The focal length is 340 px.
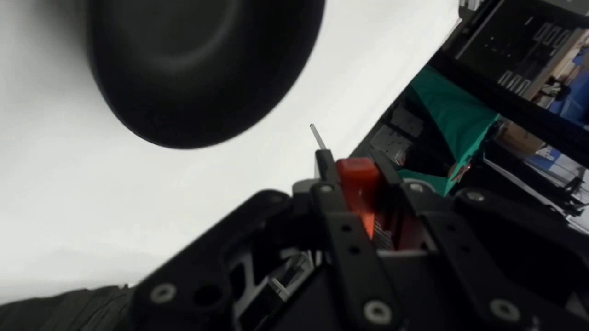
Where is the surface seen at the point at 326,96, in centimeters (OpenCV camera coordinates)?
(4.2, -9.6, 45.9)

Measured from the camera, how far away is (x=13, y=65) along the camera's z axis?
0.202 m

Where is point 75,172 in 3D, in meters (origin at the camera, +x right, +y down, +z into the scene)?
(-0.175, 0.004, 0.268)

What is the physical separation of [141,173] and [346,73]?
29.2 centimetres

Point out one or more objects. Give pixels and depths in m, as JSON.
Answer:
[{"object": "red handle", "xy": [360, 177], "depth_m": 0.143}]

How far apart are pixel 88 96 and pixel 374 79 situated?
40.6cm

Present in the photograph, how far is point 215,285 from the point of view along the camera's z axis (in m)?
0.081

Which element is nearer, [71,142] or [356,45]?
[71,142]

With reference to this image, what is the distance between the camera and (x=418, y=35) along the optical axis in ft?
1.815

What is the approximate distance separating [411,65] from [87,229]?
548 mm

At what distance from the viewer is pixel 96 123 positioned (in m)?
0.258

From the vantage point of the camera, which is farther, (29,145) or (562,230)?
(29,145)

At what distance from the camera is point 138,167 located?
1.012 feet

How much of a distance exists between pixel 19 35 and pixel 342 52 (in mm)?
326

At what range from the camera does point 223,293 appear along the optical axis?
0.080 metres

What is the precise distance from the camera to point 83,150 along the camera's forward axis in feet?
0.861

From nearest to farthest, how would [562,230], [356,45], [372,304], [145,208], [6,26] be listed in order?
[372,304]
[562,230]
[6,26]
[145,208]
[356,45]

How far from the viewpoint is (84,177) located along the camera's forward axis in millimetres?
276
